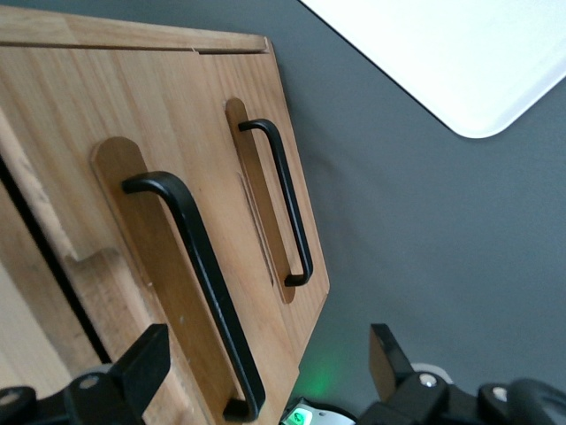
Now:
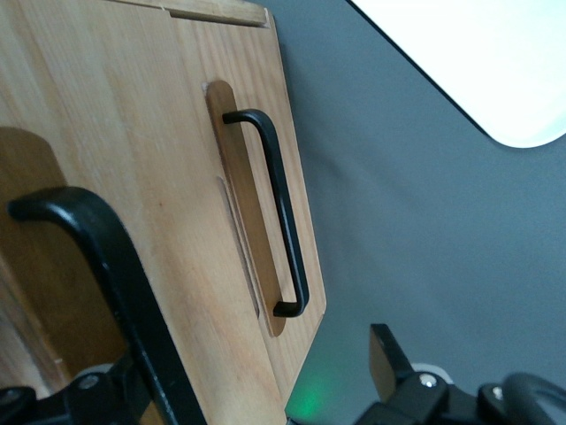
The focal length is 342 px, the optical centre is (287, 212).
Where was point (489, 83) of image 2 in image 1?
[448, 88]
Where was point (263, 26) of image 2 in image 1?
[264, 52]
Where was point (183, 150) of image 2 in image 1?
[212, 151]
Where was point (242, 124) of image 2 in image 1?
[253, 131]
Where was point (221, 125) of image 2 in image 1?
[237, 132]
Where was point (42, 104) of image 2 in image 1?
[132, 122]
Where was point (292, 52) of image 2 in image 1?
[288, 71]
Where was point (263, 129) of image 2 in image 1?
[269, 133]
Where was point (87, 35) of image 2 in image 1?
[152, 75]
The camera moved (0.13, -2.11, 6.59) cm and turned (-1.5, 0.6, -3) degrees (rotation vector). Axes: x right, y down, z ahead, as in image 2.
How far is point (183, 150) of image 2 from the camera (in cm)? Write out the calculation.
Match in image 1: (212, 151)
Lens distortion: small
Corrected for the turn = (212, 151) rotated by (1.5, -0.6, 3) degrees = (211, 138)
Parallax in x = 211 − 183 = 28 px
Pixels from centre = 211 − 287 = -76 px
Depth = (focal length × move right − pixels from centre × move ahead) / parallax = (342 × 0.13 − (-76) × 6.59) / 28 = (44.46 − (-500.84)) / 28 = 545.3 / 28 = 19.5 cm
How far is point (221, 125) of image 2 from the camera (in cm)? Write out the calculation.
Match in image 1: (237, 132)
Lens distortion: small
Corrected for the turn = (237, 132) rotated by (1.5, -0.6, 3) degrees = (238, 120)
Parallax in x = 238 − 221 = 17 px
Pixels from centre = 238 − 287 = -49 px
Depth = (focal length × move right − pixels from centre × move ahead) / parallax = (342 × 0.13 − (-49) × 6.59) / 17 = (44.46 − (-322.91)) / 17 = 367.37 / 17 = 21.6 cm
